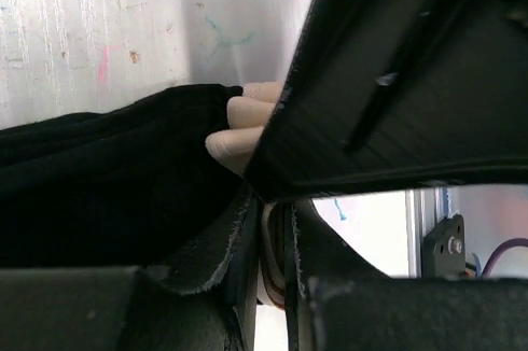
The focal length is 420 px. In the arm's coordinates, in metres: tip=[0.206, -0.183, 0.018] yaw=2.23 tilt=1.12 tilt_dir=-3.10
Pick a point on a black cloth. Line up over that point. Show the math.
Black cloth: at (114, 188)
Where the gripper would land: (243, 181)
Offset right in the image ~ -0.053 m
Offset up in the image ~ 0.005 m
Image right, in the arm's axes = (cos(yaw), sin(yaw)) = (cos(2.23), sin(2.23)) = (-0.612, 0.790)
Image up, in the arm's axes = (-sin(yaw), cos(yaw)) = (-0.790, -0.612)
Move = offset right * image right + offset up * image up = -0.053 * (-0.612, 0.790) + 0.005 * (-0.790, -0.612) = (0.028, -0.045) m
New position = tip + move = (0.206, -0.183) + (0.028, -0.045) = (0.234, -0.228) m
Length of the move = sqrt(0.028**2 + (-0.045)**2) = 0.053 m
Lined up before the move (within 0.02 m)? 0.053 >= 0.02, so no
